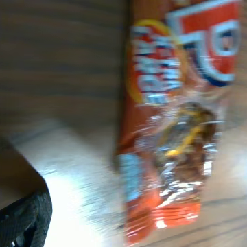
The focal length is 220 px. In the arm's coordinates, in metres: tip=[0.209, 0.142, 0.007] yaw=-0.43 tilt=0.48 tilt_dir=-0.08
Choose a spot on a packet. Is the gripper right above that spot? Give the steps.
Packet: at (173, 123)
Going straight down, the gripper lands at: (147, 196)
Offset right in the picture ≈ 0.013 m
Offset up in the picture ≈ 0.032 m
Picture right, in the arm's axes = (cos(yaw), sin(yaw)) = (cos(-0.43), sin(-0.43)) = (0.909, -0.417)
Picture up, in the arm's axes = (-sin(yaw), cos(yaw)) = (0.417, 0.909)
Move = offset right × picture right + offset up × picture up = 0.013 × (0.909, -0.417) + 0.032 × (0.417, 0.909) = (0.025, 0.024) m
Target = tip + move = (0.209, 0.142) + (0.025, 0.024) = (0.234, 0.166) m
Distance to move = √(0.025² + 0.024²) = 0.035 m
Lined up (within 0.02 m)? 0.035 ≥ 0.02, so no
